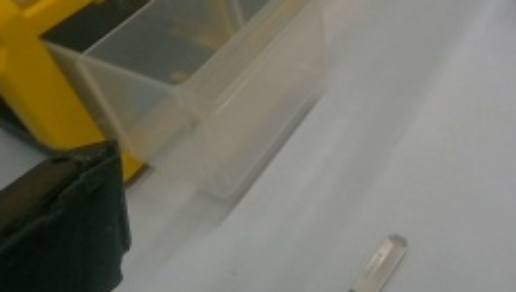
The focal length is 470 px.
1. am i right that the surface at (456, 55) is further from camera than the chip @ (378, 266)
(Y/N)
Y.
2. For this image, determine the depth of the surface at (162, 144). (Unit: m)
About 0.243 m.
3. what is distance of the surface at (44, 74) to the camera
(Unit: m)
About 0.236 m.
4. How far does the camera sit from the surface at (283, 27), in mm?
About 229 mm.
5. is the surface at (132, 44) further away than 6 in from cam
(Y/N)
Y.
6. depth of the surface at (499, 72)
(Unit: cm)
About 30.0 cm.
